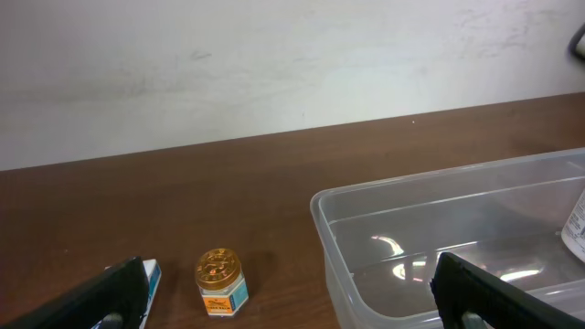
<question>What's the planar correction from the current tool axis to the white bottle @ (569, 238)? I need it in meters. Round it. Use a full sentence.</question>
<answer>In the tool frame, pointing the fingers straight at the white bottle @ (569, 238) calls for a shift of 0.29 meters to the right and 0.13 meters down.</answer>
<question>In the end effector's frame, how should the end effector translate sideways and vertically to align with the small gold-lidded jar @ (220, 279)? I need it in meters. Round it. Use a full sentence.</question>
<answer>Aligning the claw with the small gold-lidded jar @ (220, 279) in the end effector's frame takes 0.06 meters to the left and 0.12 meters down.</answer>
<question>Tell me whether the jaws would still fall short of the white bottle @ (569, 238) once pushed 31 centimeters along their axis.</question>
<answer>No.</answer>
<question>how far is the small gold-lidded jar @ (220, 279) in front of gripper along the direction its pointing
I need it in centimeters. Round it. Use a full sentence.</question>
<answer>The approach-axis offset between the TCP and the small gold-lidded jar @ (220, 279) is 11 centimeters.</answer>
